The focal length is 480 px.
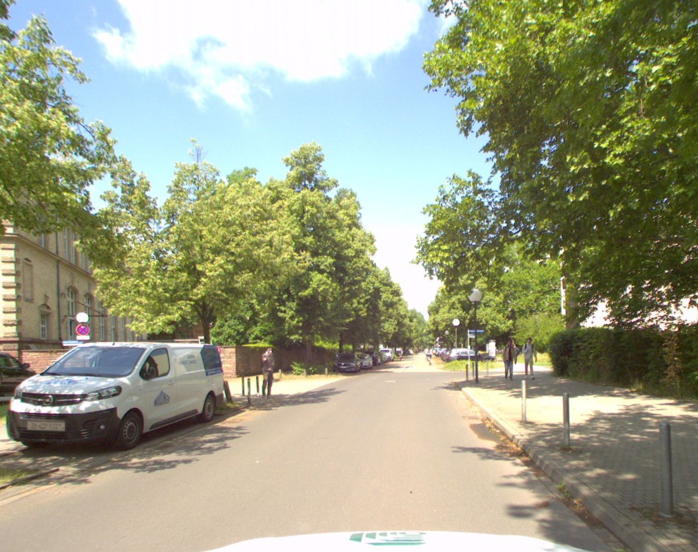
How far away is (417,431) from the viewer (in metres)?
8.92

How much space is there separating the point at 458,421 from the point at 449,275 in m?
8.32

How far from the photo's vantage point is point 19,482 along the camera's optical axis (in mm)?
6048

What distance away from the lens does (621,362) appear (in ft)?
50.5

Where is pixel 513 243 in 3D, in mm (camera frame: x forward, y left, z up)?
(16544, -5757, 1086)

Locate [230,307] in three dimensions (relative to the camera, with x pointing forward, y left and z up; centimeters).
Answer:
(1473, 355, -98)

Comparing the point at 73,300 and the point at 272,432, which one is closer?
the point at 272,432

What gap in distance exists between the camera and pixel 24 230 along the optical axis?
6608 mm

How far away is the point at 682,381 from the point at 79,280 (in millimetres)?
40255

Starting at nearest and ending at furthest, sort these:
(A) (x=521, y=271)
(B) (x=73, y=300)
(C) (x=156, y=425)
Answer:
(C) (x=156, y=425)
(B) (x=73, y=300)
(A) (x=521, y=271)

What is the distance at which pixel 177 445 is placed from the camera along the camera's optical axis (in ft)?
27.7

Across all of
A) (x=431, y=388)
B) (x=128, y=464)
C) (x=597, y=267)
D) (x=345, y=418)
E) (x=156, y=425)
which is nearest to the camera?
(x=128, y=464)

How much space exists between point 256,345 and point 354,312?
913cm

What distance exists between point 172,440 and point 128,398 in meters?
1.30

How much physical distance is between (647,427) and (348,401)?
876cm

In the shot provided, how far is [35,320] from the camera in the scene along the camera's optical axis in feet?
98.0

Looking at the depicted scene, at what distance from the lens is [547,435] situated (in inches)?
285

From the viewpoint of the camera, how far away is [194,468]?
6.47m

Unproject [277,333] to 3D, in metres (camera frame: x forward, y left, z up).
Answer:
(32.98, 4.86, -3.97)

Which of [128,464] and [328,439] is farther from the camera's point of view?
[328,439]

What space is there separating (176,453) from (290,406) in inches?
252

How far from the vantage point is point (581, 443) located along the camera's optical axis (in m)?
6.52

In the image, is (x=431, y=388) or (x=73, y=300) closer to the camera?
(x=431, y=388)
